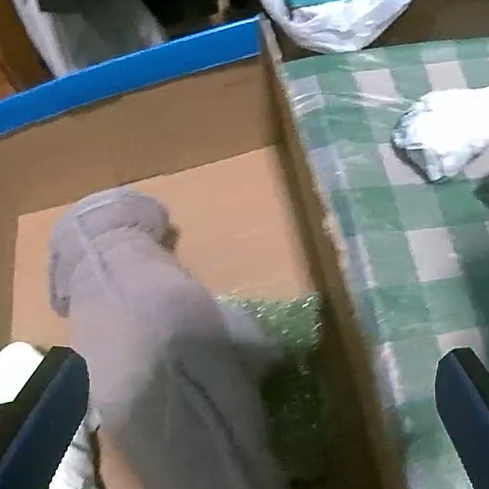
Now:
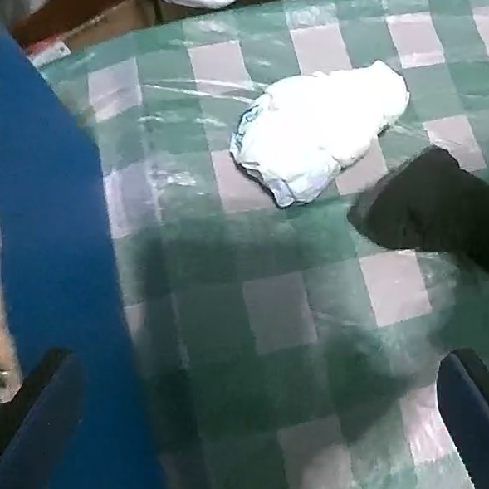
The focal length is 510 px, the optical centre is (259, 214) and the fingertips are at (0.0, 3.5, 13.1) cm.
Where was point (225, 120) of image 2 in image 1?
[385, 123]
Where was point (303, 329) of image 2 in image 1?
[451, 266]
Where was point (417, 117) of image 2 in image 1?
out of view
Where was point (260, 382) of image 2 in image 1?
[423, 301]
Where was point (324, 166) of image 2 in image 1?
[465, 149]
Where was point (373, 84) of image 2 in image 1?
out of view
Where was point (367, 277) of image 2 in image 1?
out of view
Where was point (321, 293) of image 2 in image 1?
[461, 243]
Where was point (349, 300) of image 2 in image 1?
[481, 250]
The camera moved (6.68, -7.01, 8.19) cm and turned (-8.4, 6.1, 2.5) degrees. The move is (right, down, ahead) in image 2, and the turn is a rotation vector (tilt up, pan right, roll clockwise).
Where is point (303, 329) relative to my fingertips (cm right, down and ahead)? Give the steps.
Same point in image 1: (451, 266)
Lens distortion: large, but it has little effect on this depth
Corrected for the turn = (451, 266) rotated by (8.4, -6.1, -2.5) degrees = (391, 184)
Disparity in y = 184 - 329 = -145 px
Pixels from centre = 184 - 214 = -30 px
Depth = (focal length * move down - pixels from centre * move ahead) / disparity = (510 * (-7.01) - (-30) * 8.19) / (-145) = (-3575.1 - (-245.7)) / (-145) = -3329.4 / (-145) = 23.0 cm
Right of the camera = (x - centre x) * depth / focal length = (303 - 259) * 23.0 / 510 = 2.0 cm
Down from the camera = (y - centre y) * depth / focal length = (329 - 214) * 23.0 / 510 = 5.2 cm
Offset = (right, down, depth) - fingertips = (2.0, 5.2, 23.0) - (0.0, 3.5, 13.1) = (2.0, 1.7, 9.9) cm
Between the fingers? no
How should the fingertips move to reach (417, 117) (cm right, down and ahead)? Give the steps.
Same point in image 1: out of view, so can't triangulate
Estimated depth: about 27.4 cm
Right of the camera: about 8.9 cm
Down from the camera: about -5.4 cm
Offset = (right, down, depth) - fingertips = (8.9, -5.4, 27.4) - (0.0, 3.5, 13.1) = (8.9, -8.9, 14.3) cm
Between the fingers? no
